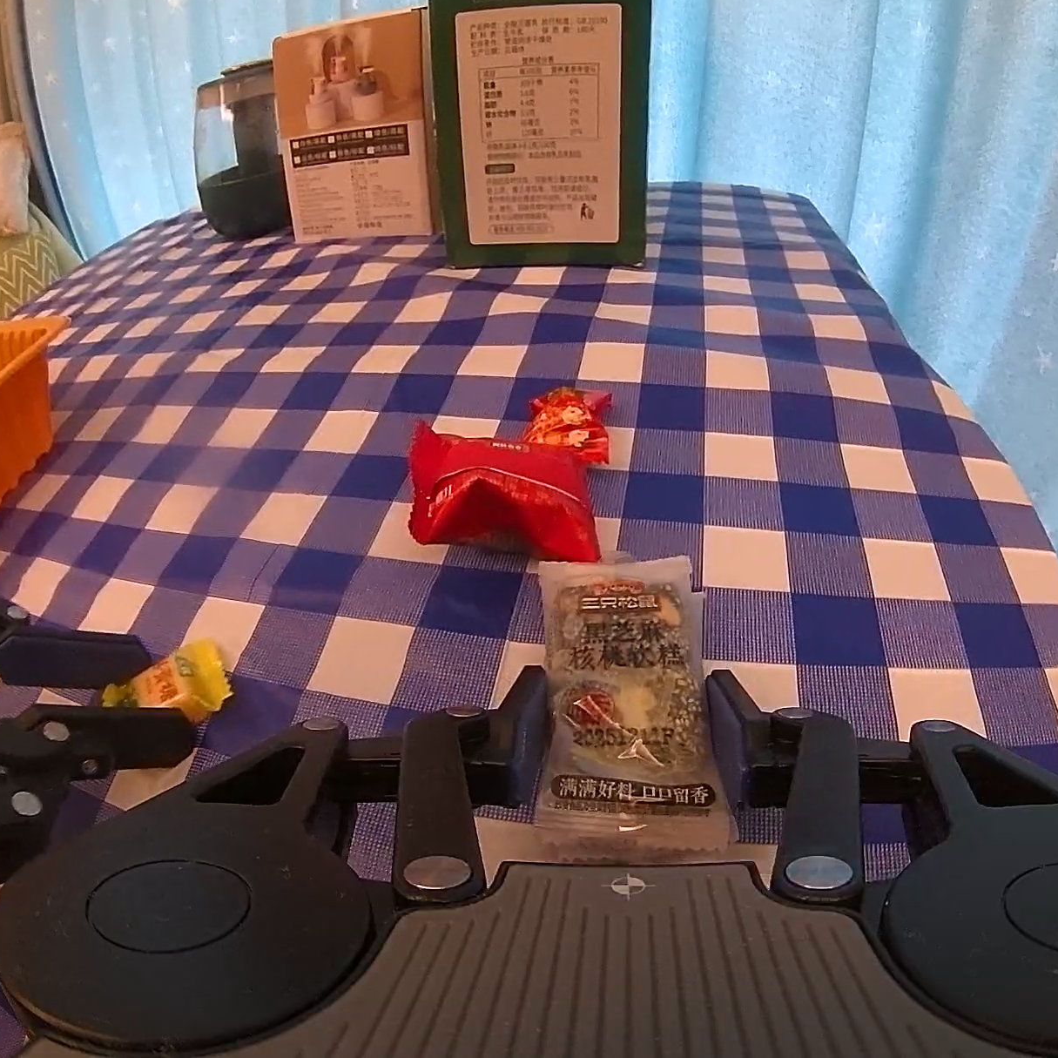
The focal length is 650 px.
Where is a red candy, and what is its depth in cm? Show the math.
Pixel: (495, 494)
Edges: (412, 481), (589, 504)
Size in the image = √((589 - 412)² + (504 - 481)²) = 178 px
Actual size ≈ 5.5 cm
Distance = focal length · actual size / size in the image = 650 · 5.5 / 178 = 20.1 cm
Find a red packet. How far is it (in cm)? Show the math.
Pixel: (563, 414)
Edges: (532, 420), (604, 428)
Size in the image = √((604 - 532)² + (428 - 420)²) = 72 px
Actual size ≈ 2.7 cm
Distance = focal length · actual size / size in the image = 650 · 2.7 / 72 = 24.4 cm
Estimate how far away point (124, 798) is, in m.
0.136
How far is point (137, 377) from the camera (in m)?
0.300
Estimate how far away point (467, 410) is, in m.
0.267
